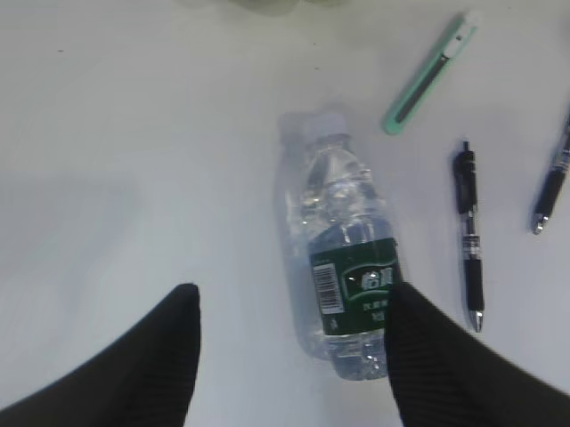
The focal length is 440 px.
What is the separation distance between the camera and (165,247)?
1.051ft

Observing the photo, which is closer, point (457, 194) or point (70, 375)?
point (70, 375)

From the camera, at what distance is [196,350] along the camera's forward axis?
0.12m

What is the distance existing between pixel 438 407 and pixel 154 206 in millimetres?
274

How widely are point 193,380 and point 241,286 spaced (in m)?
0.21

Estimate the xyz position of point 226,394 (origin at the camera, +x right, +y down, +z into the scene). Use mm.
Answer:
(-41, 136, 307)

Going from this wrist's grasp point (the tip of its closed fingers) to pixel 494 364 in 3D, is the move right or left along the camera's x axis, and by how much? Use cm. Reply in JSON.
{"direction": "right", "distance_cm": 3.5}

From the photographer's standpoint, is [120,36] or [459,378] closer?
[459,378]

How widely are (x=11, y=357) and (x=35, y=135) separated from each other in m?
0.16

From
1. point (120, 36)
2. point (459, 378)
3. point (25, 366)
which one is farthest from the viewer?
point (120, 36)

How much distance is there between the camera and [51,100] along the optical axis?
330mm

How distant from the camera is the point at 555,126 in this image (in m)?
0.37

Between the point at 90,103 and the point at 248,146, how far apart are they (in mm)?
123

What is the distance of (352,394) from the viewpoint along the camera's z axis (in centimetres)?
31.5

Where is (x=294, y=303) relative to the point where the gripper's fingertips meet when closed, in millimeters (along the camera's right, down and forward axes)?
(4, 45, 202)

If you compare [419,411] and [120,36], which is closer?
[419,411]

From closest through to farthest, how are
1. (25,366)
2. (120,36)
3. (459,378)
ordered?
(459,378) → (25,366) → (120,36)

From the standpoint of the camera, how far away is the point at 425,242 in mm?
340

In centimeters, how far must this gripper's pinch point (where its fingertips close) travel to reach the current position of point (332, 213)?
17.4

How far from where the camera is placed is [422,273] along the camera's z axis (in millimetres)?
336

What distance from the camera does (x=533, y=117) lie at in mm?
366

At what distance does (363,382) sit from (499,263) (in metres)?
0.14

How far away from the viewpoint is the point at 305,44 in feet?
1.17

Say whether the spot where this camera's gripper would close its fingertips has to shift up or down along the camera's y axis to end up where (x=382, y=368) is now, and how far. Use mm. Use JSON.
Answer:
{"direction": "down", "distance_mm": 70}

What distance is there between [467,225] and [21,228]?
32.8 cm

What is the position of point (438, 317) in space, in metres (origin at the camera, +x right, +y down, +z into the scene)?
(0.034, 0.026, 0.098)

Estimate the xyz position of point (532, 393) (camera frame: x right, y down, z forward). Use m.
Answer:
(0.039, 0.031, 0.070)
